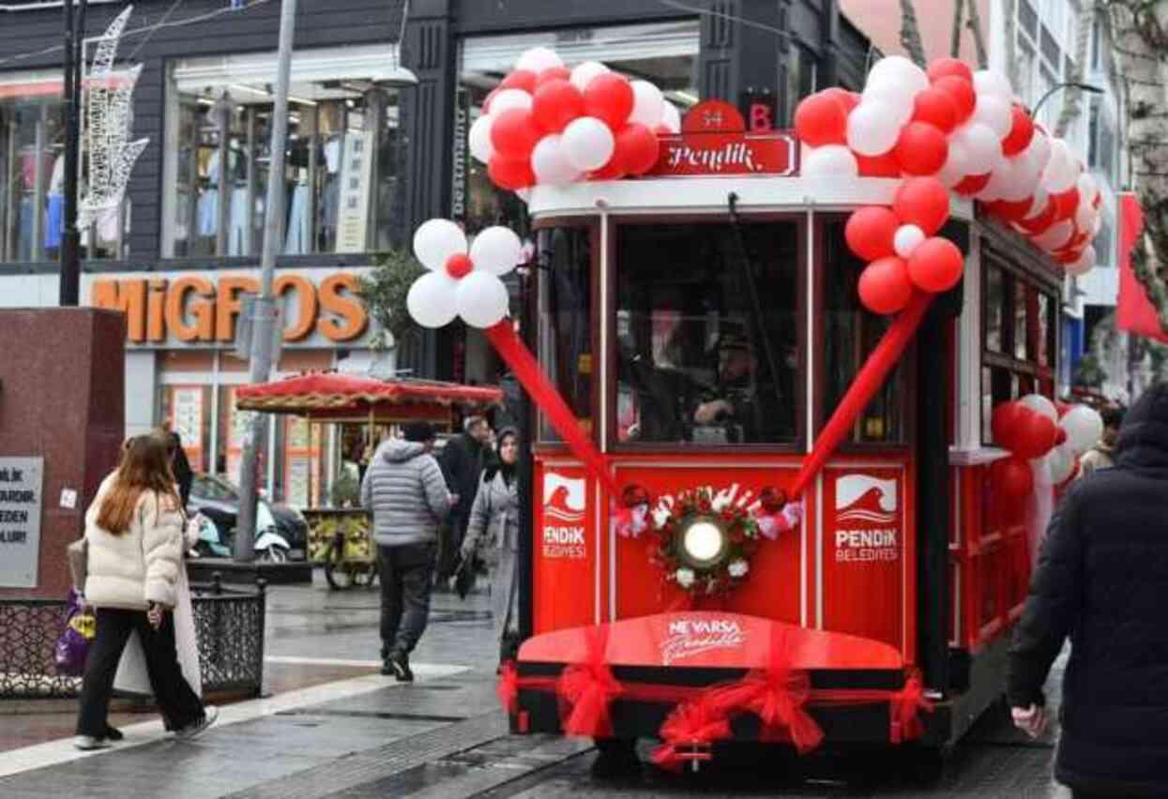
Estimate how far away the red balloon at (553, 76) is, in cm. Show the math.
Edge pixels: (538, 77), (570, 72)
Real size ~ 15.7 cm
Apparent size = sqrt((570 - 538)**2 + (77 - 72)**2) = 32 px
Focal length ~ 3380 px
Depth = focal length * real size / apparent size = 3380 * 15.7 / 32 = 1658.3 cm
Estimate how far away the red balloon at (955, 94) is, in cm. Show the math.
Edge pixels: (937, 79), (965, 122)
Real size ~ 23.9 cm
Apparent size = sqrt((965 - 937)**2 + (122 - 79)**2) = 51 px
Depth = focal length * real size / apparent size = 3380 * 23.9 / 51 = 1584.0 cm
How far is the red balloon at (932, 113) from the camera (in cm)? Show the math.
Edge pixels: (914, 104), (958, 121)
Real size ~ 21.2 cm
Apparent size = sqrt((958 - 914)**2 + (121 - 104)**2) = 47 px
Depth = focal length * real size / apparent size = 3380 * 21.2 / 47 = 1524.6 cm
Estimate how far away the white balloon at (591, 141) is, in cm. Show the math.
Edge pixels: (588, 116), (588, 173)
Real size ~ 25.9 cm
Apparent size = 173 - 116 = 57 px
Depth = focal length * real size / apparent size = 3380 * 25.9 / 57 = 1535.8 cm
